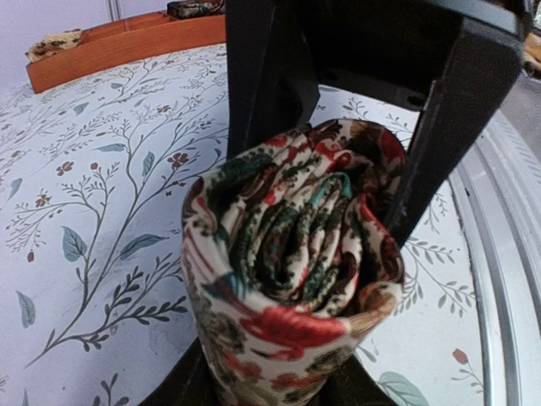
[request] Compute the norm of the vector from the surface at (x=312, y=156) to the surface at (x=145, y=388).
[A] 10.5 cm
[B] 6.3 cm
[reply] A
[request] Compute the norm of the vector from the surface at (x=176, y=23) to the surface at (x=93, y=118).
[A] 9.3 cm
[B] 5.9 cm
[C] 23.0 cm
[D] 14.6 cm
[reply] C
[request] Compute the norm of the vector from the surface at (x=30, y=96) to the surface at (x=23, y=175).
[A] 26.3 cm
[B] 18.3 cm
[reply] A
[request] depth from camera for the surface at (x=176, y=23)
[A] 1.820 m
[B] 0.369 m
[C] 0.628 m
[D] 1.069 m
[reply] B
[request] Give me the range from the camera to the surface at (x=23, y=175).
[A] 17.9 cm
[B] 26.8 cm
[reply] A
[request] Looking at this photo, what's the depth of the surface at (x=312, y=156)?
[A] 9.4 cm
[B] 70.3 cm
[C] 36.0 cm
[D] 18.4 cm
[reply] A
